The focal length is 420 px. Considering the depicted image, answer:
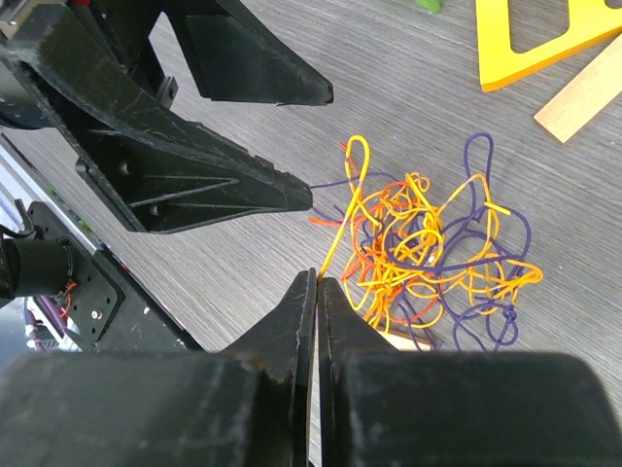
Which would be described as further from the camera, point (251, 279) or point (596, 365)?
point (251, 279)

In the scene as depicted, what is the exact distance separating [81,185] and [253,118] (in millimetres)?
251

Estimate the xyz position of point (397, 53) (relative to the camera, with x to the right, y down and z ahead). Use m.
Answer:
(0.067, -0.139, 0.322)

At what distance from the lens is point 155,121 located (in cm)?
15.2

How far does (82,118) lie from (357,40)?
254mm

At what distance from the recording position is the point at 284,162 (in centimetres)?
36.6

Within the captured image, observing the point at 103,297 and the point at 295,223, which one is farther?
the point at 103,297

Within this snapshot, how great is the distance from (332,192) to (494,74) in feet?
0.47

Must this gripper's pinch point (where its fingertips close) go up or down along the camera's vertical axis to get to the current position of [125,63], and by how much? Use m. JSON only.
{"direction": "up", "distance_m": 0.088}

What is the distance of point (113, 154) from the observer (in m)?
0.16

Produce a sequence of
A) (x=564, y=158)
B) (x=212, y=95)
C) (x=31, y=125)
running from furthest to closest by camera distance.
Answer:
(x=564, y=158) → (x=212, y=95) → (x=31, y=125)

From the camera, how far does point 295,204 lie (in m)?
0.20

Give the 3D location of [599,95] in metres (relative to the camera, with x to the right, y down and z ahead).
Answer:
(0.174, -0.083, 0.245)

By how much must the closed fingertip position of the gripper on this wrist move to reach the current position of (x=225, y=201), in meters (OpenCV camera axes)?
(-0.041, -0.032, 0.048)

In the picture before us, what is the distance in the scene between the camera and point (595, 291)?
25.1 centimetres

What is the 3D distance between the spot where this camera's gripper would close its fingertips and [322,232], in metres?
0.20

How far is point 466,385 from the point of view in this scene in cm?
3.2

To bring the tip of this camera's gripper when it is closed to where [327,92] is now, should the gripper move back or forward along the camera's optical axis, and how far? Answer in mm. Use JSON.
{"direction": "forward", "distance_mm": 73}

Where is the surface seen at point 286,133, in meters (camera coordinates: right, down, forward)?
(-0.021, -0.087, 0.367)

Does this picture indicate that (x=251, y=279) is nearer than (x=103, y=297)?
Yes

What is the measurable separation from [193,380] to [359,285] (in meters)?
0.30

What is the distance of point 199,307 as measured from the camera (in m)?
0.40

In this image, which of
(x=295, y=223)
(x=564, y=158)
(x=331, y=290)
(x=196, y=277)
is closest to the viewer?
(x=331, y=290)

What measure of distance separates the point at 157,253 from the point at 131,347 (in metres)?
0.10

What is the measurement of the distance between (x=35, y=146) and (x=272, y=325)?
1.936ft

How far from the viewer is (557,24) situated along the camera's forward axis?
0.27m

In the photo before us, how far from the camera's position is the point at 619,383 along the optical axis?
243 mm
